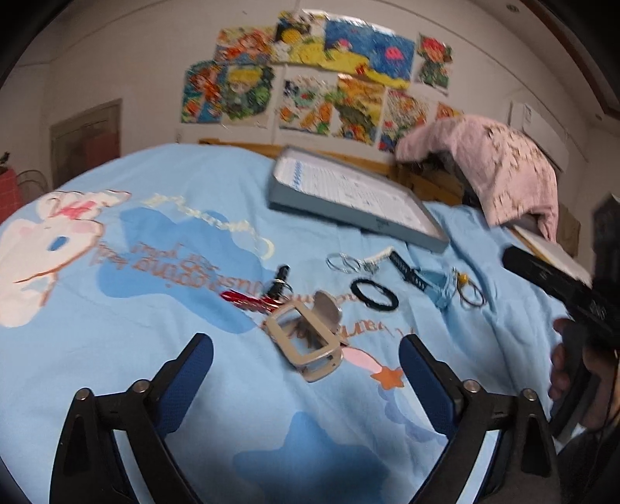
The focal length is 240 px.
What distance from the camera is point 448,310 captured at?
277 millimetres

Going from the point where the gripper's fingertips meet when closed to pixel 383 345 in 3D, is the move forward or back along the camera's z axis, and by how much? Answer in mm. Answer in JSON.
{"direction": "forward", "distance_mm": 54}

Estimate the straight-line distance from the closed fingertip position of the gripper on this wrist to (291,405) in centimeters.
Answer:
5.0

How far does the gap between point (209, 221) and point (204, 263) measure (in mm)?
81

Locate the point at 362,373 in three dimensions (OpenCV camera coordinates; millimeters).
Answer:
(40, 74, 157)

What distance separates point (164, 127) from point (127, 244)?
1.28 meters

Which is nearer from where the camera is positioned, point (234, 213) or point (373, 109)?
point (234, 213)

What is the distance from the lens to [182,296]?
0.567 ft

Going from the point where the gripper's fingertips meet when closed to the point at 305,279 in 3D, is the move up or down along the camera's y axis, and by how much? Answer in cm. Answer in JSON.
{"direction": "up", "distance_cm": 2.5}

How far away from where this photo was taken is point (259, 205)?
1.159ft

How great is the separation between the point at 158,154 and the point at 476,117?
943mm

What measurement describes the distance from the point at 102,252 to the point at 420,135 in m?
1.21

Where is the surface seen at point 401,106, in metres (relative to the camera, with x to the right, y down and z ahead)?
(0.513, -0.883, 0.992)

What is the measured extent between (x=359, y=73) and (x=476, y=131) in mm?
722

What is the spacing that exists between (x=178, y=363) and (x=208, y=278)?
0.13 m

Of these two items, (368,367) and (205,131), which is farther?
(205,131)

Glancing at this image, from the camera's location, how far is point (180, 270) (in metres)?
0.19

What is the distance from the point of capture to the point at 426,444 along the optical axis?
0.370 feet

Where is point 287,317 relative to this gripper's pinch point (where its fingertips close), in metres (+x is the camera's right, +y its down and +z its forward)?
(-0.016, 0.006, 0.074)

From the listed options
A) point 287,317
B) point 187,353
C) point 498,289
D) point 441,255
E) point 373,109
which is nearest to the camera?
point 187,353

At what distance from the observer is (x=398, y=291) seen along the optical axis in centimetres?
27.5

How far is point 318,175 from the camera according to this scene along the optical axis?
1.578 feet

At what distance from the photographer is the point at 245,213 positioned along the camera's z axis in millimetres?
318

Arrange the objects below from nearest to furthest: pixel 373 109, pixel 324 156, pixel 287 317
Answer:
pixel 287 317 → pixel 324 156 → pixel 373 109

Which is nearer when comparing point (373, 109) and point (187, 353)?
point (187, 353)

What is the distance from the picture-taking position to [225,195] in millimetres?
324

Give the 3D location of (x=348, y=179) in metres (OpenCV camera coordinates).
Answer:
(0.098, -0.215, 0.532)
